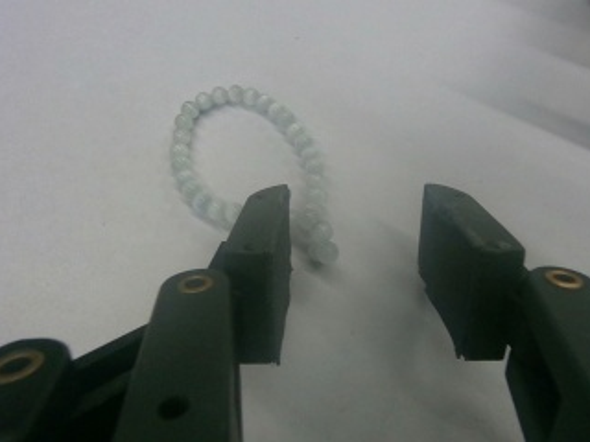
| estimated depth of pixel (399, 391) | 94 mm |
| how much farther pixel (286, 417) is than pixel (211, 411) | 46 mm |
| farther target (pixel (255, 205), pixel (163, 221)) | Pixel (163, 221) |
| depth at pixel (19, 157) | 139 mm |
